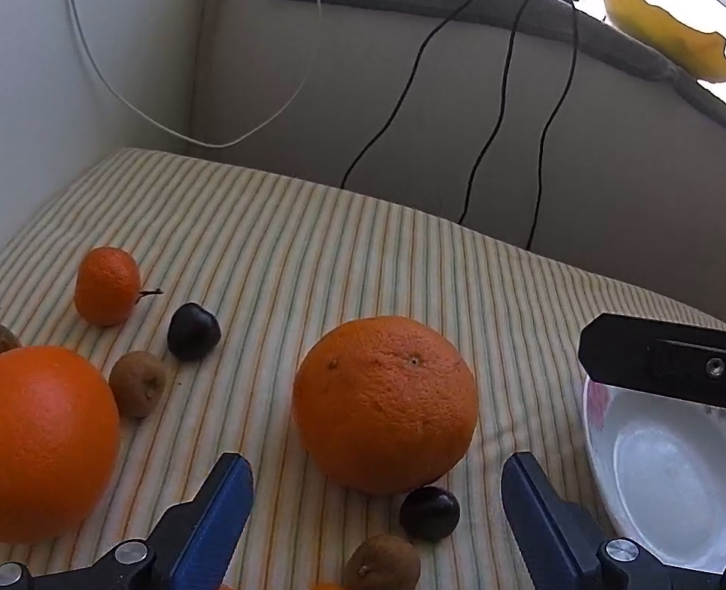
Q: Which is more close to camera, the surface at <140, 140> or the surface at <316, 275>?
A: The surface at <316, 275>.
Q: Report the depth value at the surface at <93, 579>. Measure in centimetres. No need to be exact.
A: 6 centimetres.
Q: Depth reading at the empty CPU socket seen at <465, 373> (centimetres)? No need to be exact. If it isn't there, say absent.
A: absent
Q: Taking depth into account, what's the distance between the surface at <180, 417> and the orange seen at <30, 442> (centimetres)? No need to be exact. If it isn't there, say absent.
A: 8 centimetres.
